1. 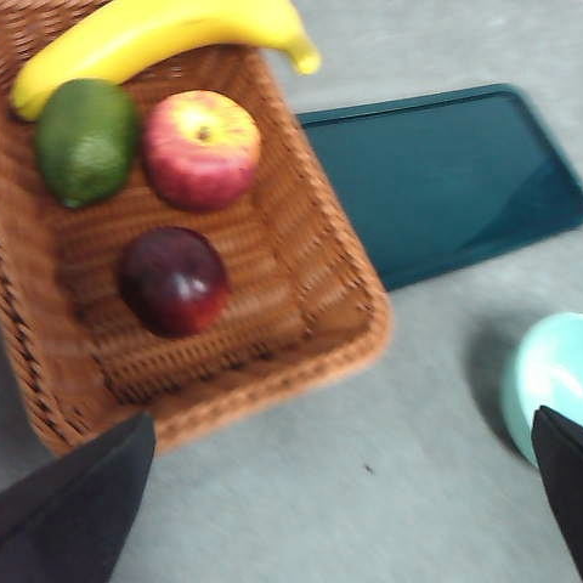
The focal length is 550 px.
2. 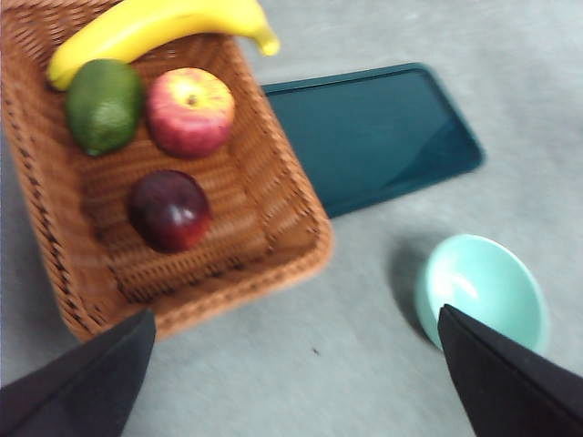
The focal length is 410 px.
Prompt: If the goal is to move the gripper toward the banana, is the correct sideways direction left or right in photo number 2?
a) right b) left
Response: b) left

